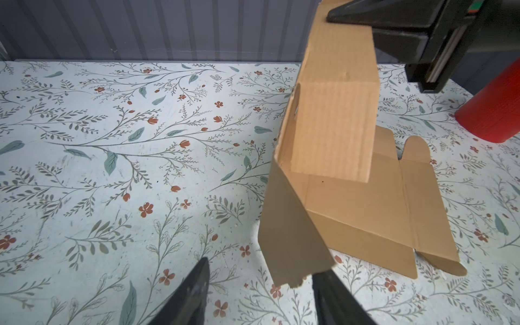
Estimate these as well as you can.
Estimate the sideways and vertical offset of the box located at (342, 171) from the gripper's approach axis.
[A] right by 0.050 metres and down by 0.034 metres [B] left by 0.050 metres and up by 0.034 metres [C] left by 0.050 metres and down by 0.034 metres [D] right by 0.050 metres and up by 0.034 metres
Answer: [D] right by 0.050 metres and up by 0.034 metres
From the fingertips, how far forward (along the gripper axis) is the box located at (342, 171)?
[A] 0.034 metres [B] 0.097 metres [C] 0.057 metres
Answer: [A] 0.034 metres
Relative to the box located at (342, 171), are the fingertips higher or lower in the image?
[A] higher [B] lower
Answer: [B] lower
